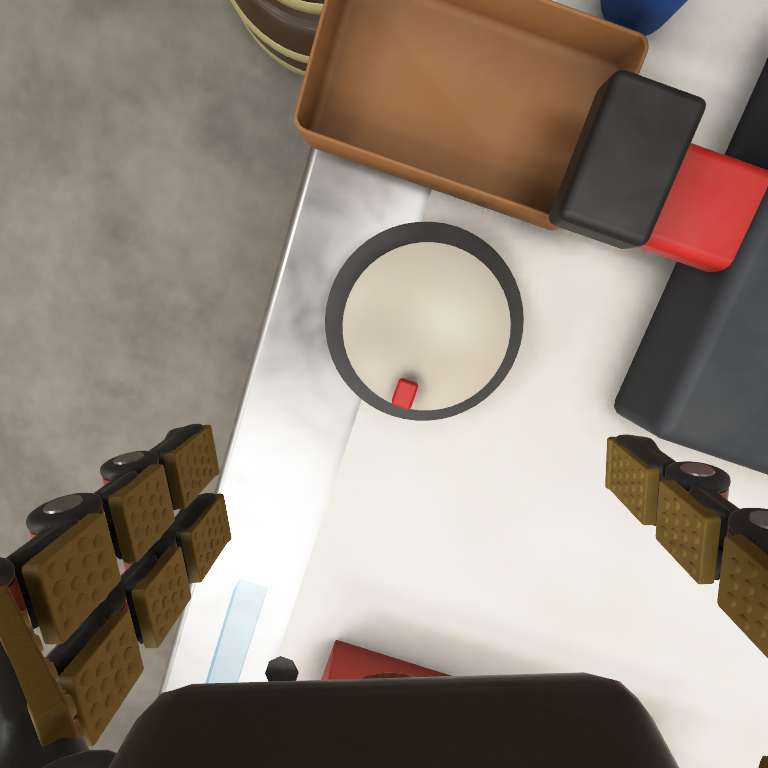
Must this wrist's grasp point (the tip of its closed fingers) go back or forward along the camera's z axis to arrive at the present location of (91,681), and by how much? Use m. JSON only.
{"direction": "back", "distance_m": 0.065}

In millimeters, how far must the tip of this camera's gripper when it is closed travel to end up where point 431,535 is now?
307

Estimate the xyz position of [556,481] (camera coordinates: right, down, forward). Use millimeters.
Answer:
(157, 89, 435)

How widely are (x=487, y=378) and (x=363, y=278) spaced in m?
0.12

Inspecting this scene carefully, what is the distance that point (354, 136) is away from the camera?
0.38 meters

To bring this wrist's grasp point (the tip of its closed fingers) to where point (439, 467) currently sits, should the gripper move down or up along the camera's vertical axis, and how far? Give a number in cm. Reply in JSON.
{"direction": "down", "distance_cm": 4.6}

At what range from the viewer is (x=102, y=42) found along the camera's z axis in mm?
1233

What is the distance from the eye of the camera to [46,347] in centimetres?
139.9

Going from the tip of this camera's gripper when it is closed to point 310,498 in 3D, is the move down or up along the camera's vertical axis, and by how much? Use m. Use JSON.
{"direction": "down", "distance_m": 0.080}

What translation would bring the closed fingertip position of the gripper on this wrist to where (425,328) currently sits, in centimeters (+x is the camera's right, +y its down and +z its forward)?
(2.3, -7.2, 19.7)

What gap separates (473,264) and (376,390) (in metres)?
0.12

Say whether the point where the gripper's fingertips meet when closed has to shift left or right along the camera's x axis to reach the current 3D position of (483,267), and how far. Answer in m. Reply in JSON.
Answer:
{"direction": "right", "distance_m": 0.066}

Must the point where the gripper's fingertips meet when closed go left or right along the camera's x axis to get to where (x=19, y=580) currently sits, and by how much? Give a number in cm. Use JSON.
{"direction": "left", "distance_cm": 8.0}

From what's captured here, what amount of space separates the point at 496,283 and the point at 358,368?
0.407 ft

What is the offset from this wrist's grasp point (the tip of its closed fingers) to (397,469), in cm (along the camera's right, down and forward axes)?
(0.4, 4.8, 27.2)

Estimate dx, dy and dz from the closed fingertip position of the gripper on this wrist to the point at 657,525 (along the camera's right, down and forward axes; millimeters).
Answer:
(66, 8, -35)

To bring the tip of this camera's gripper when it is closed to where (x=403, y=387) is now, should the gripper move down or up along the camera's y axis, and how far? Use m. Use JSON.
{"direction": "up", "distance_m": 0.028}

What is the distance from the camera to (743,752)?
48.5 cm

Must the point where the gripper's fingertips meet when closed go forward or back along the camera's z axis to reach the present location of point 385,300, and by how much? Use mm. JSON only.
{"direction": "forward", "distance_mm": 195}

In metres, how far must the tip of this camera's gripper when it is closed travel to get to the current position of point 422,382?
0.21
